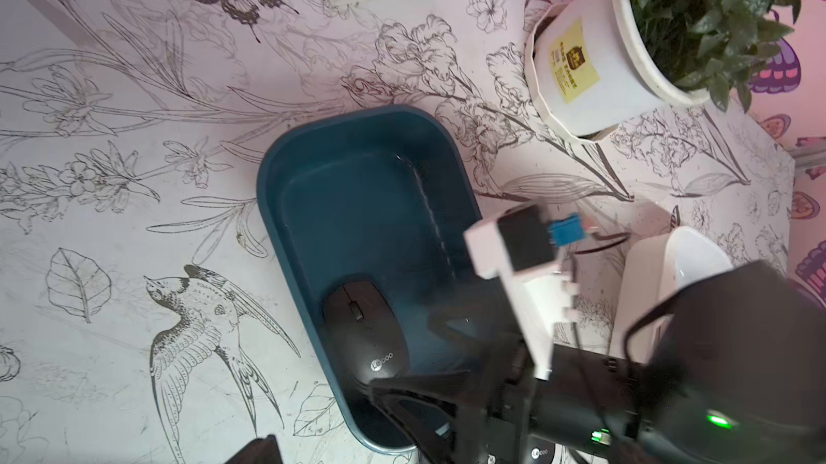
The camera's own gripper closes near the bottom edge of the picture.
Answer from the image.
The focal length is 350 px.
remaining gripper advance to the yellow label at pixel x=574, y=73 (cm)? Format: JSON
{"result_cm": 35.1}
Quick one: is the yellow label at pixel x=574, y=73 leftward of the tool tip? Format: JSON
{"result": false}
